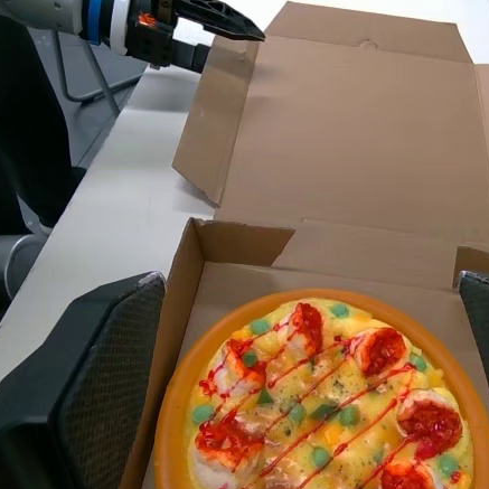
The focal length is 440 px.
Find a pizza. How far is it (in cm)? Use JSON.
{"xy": [318, 410], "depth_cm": 22.7}
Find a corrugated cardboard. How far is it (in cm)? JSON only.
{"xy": [363, 119], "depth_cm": 39.7}
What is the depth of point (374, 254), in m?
0.308
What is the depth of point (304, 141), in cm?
37.6
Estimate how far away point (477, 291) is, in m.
0.093
